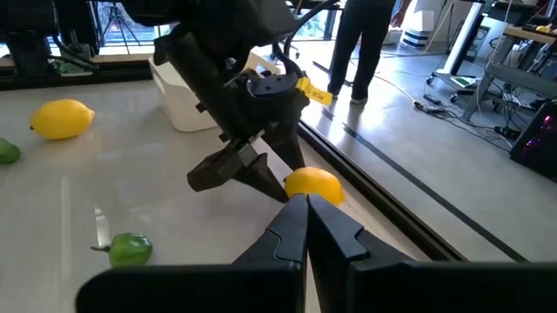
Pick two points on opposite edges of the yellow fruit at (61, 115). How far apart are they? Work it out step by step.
Physical size: about 5.1 cm
Opposite edges: (58, 100), (66, 137)
Size in pixels = sqrt((66 - 58)^2 + (137 - 100)^2) = 38 px
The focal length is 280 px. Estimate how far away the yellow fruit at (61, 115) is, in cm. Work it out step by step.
Distance from the camera = focal length * physical size / size in pixels = 280 * 5.1 / 38 = 37.6 cm
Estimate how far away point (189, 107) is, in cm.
42.0
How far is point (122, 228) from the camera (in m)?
0.29
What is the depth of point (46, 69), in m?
0.50
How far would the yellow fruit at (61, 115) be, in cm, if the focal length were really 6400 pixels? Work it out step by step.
Distance from the camera = focal length * physical size / size in pixels = 6400 * 5.1 / 38 = 858.9 cm
